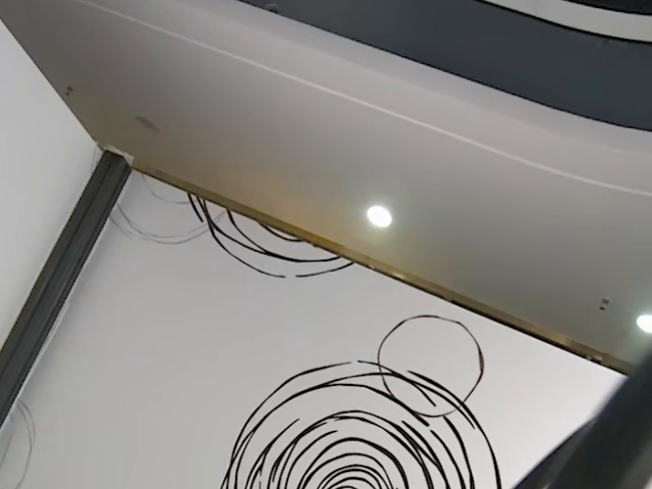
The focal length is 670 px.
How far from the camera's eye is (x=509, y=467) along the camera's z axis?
71.3 cm

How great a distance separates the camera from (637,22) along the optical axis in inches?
69.82

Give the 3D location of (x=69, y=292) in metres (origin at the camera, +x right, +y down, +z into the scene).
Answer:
(-0.329, 0.064, 0.876)

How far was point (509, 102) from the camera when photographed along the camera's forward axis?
2350mm

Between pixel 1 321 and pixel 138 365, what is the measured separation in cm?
16.7

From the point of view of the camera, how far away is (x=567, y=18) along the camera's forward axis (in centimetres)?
186.6

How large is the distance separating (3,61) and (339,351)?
1.462 feet

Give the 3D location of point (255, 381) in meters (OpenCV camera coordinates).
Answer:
(-0.084, 0.158, 0.794)

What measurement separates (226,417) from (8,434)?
279 millimetres

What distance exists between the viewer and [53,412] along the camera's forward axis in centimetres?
81.5

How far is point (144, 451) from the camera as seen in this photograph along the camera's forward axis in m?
0.779

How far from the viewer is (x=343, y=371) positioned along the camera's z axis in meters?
0.783

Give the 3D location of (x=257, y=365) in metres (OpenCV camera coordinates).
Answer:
(-0.082, 0.141, 0.801)

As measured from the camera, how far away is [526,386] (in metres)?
0.747

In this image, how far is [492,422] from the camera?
0.736 metres
